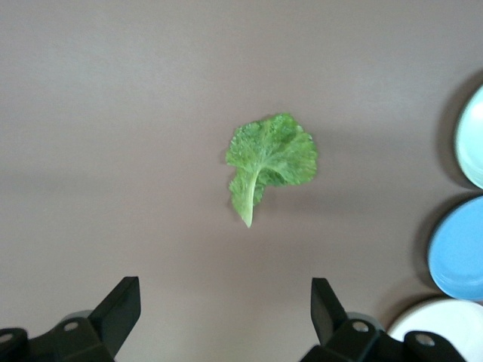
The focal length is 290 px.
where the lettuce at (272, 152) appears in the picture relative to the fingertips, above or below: Above
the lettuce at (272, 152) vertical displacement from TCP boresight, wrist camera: 8.5 centimetres up
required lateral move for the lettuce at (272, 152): Right
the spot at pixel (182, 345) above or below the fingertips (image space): Below
